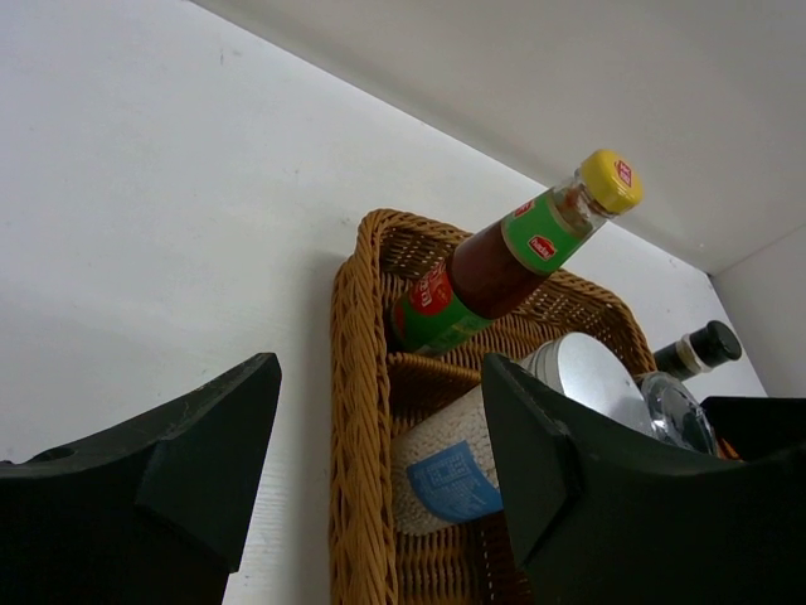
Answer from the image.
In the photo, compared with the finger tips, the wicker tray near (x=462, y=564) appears lower.
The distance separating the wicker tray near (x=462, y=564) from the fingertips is 207 mm.
